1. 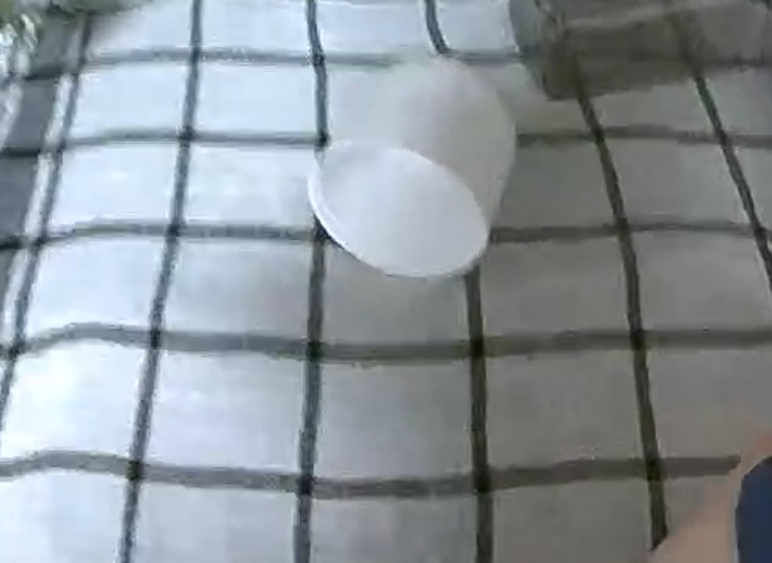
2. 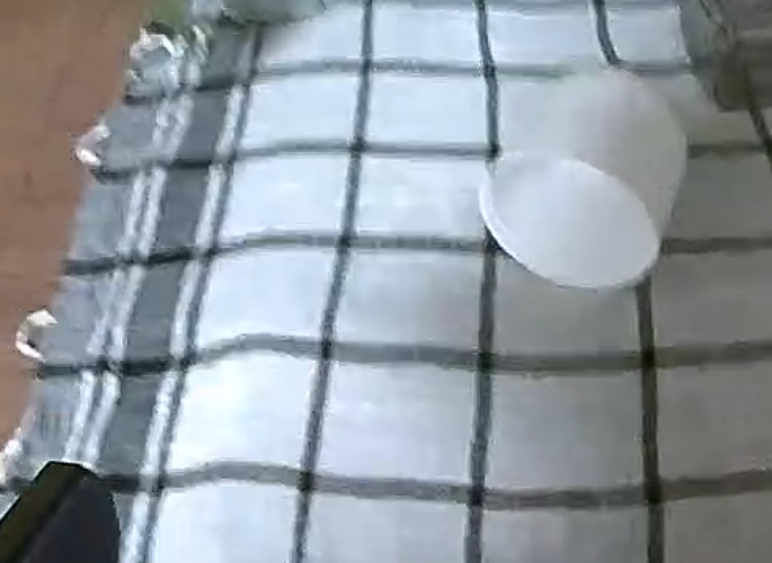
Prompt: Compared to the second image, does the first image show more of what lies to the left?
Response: no

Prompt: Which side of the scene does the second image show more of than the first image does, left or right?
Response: left

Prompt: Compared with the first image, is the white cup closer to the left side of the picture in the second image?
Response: no

